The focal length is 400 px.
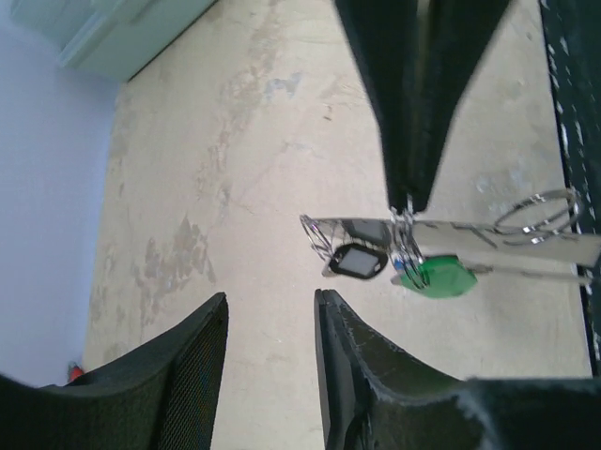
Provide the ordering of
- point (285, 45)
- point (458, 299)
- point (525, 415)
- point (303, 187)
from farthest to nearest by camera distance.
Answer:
point (285, 45) > point (303, 187) > point (458, 299) > point (525, 415)

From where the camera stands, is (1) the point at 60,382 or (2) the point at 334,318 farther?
(1) the point at 60,382

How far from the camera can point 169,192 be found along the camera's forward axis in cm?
58.8

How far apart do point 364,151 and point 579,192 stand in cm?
17.7

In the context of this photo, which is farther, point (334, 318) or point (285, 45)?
point (285, 45)

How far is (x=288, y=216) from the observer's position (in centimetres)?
42.8

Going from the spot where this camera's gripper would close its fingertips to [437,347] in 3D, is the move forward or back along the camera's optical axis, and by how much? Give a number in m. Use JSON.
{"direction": "forward", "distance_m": 0.158}

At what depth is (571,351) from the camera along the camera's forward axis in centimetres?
25.3

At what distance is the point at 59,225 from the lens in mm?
703

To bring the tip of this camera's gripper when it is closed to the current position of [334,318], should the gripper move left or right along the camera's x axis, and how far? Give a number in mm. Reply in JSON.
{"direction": "right", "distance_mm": 19}

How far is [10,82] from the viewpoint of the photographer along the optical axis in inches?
26.51

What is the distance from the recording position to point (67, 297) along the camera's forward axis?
694mm

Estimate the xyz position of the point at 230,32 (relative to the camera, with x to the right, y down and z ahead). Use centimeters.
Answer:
(-9.8, -27.1, 56.6)

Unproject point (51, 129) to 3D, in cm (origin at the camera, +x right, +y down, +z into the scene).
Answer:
(-44.5, -17.0, 71.2)

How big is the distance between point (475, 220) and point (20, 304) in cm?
68.6

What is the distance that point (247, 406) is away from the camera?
415mm

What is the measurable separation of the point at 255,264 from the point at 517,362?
26.8 cm

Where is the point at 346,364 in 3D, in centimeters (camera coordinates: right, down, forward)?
(1.0, 3.0, 8.8)

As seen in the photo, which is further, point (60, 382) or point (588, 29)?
point (60, 382)

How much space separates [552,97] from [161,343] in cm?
31.2

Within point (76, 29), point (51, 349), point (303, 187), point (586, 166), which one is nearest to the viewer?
point (586, 166)

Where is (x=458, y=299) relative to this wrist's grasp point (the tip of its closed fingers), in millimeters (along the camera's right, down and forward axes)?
(128, 30, 154)

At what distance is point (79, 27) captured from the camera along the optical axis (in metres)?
0.616

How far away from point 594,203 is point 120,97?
768 mm

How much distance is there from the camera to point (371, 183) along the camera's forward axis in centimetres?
37.1

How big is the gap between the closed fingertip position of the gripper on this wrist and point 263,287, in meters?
0.288

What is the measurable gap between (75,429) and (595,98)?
0.333 m
